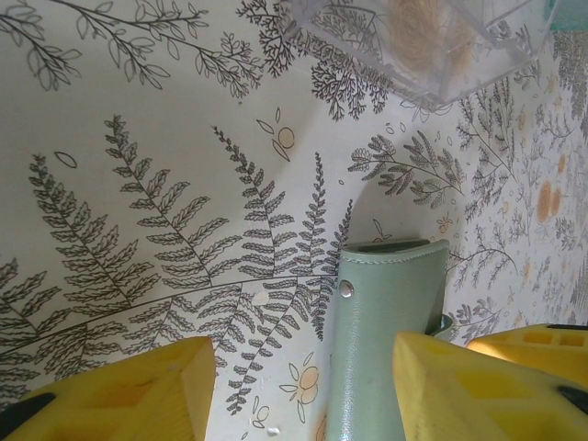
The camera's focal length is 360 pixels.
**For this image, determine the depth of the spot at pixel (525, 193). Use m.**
That's 0.297 metres.

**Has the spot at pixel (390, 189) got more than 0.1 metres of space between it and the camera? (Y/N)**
Y

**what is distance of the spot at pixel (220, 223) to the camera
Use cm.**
Its depth is about 11.5 centimetres.

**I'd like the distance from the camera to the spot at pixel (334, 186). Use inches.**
About 5.8 inches.

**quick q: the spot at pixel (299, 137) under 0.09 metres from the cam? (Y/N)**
N

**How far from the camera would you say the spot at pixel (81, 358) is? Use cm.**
The spot at pixel (81, 358) sits about 9.3 centimetres away.

